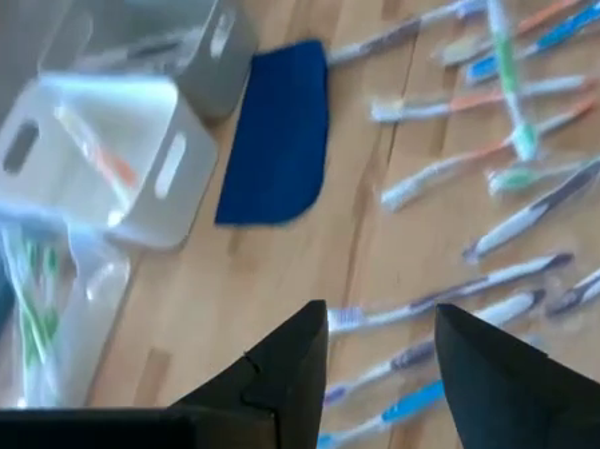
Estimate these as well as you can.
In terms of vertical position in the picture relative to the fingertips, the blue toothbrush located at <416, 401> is further down.
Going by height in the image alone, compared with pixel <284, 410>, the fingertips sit higher.
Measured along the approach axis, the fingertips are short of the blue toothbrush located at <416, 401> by 15 centimeters.
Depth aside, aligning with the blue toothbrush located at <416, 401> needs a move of 4 centimeters right and 15 centimeters down.
